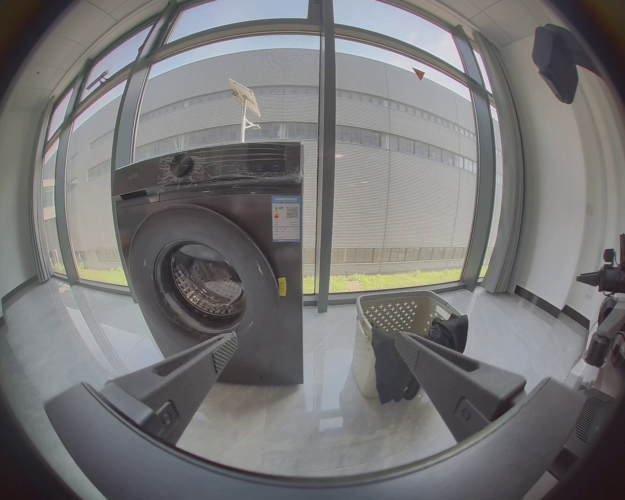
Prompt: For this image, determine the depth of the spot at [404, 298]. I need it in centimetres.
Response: 65.4 cm

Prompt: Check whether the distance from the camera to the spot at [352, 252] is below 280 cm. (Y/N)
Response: Y

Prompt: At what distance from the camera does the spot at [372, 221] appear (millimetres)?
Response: 1096 mm

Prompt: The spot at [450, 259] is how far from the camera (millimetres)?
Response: 1279 mm

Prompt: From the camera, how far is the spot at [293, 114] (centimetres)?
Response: 86.3 cm

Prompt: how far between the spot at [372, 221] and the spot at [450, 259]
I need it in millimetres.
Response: 914 mm

